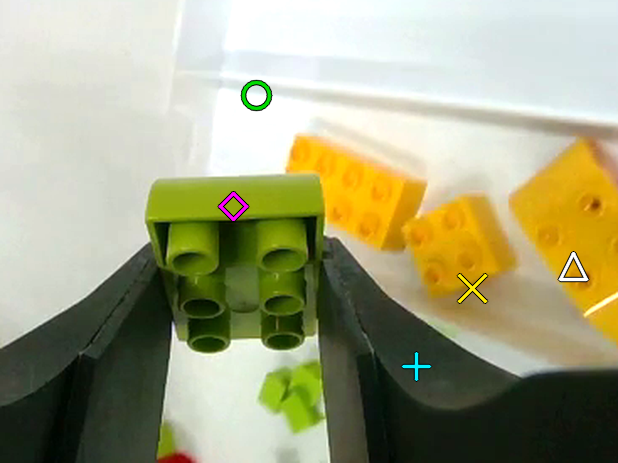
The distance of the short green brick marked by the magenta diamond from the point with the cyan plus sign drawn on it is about 0.050 metres.
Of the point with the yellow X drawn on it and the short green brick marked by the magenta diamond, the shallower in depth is the short green brick marked by the magenta diamond.
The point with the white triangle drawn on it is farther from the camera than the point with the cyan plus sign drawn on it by 0.128 metres.
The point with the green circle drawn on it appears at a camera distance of 0.351 metres.
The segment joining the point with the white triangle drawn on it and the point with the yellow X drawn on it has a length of 0.070 metres.
